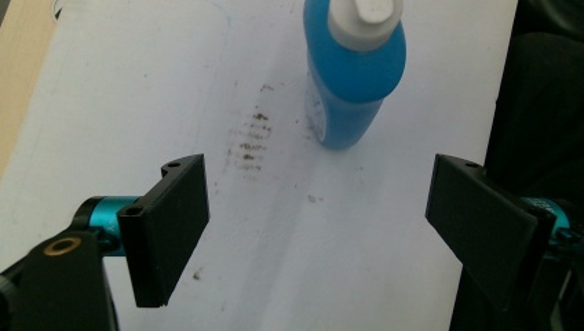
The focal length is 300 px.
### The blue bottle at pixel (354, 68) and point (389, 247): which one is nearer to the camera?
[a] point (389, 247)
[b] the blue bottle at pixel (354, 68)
b

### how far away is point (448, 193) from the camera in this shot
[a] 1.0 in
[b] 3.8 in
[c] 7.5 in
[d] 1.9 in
b

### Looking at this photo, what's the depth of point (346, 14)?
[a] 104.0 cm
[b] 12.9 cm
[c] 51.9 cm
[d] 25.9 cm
b

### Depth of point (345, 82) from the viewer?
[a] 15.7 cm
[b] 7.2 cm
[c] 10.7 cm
a

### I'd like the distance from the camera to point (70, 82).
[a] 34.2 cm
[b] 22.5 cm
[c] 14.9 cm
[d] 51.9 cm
a

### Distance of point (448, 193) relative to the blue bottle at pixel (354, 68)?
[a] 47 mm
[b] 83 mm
b

